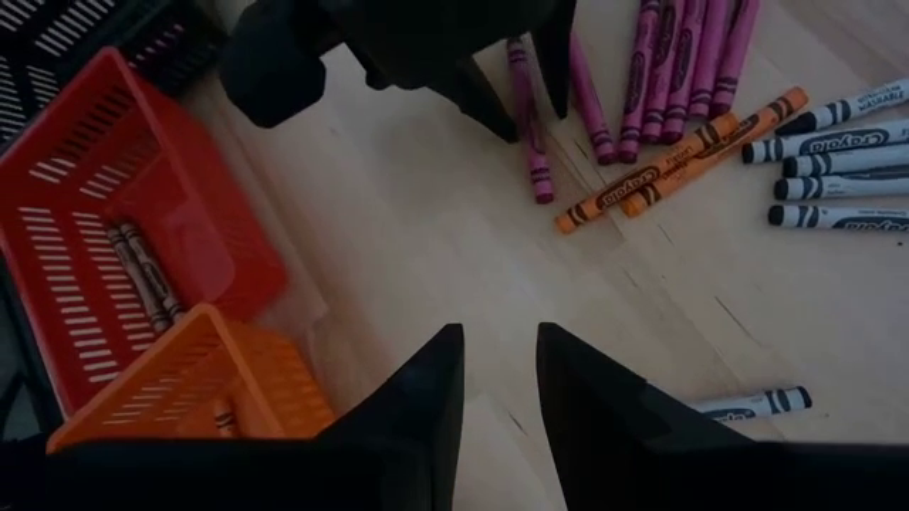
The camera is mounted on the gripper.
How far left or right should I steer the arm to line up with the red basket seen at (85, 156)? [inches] left 8.9
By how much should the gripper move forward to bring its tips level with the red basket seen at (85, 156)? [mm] 172
